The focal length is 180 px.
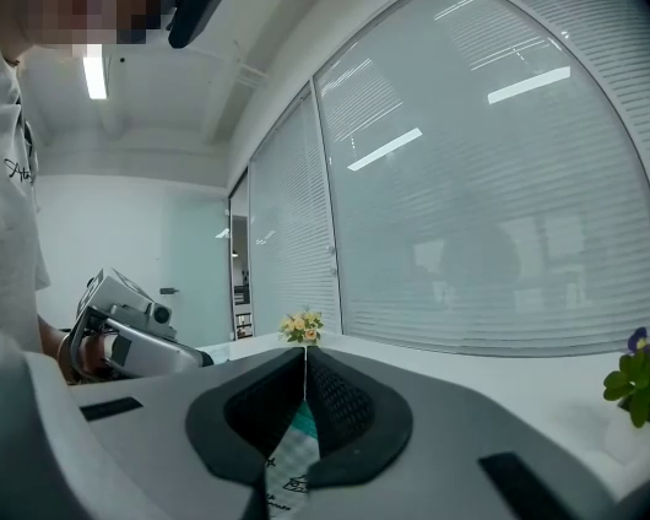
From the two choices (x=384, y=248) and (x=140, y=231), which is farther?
(x=140, y=231)

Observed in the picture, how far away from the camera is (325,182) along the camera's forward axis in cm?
86.4

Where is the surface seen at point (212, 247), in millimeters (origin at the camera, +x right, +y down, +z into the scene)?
(-1452, -165, 2148)

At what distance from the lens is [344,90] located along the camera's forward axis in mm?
755

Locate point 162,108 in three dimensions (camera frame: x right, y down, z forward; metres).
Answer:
(-2.134, -2.060, 1.500)

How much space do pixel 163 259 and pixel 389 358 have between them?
2.45 meters

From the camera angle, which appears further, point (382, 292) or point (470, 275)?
point (382, 292)

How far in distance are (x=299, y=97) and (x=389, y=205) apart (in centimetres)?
112.0

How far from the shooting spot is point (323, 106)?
0.88 m

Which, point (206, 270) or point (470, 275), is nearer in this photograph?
point (470, 275)

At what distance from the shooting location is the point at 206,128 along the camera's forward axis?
202.3 centimetres

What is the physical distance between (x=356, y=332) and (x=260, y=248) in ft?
3.37

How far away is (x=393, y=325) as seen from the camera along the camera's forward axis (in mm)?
628

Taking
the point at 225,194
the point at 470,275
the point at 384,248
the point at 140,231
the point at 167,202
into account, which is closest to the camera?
the point at 470,275

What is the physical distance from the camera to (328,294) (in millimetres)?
855

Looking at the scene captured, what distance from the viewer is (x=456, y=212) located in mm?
473

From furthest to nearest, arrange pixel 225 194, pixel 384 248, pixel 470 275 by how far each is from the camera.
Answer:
pixel 225 194 > pixel 384 248 > pixel 470 275

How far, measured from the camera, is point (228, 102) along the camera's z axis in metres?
1.84

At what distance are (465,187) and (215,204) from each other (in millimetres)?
2675

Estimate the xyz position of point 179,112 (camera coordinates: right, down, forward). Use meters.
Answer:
(-1.960, -2.062, 1.681)

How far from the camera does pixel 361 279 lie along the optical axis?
73.2cm

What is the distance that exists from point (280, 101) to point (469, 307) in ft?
5.92

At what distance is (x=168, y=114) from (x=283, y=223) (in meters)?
2.64
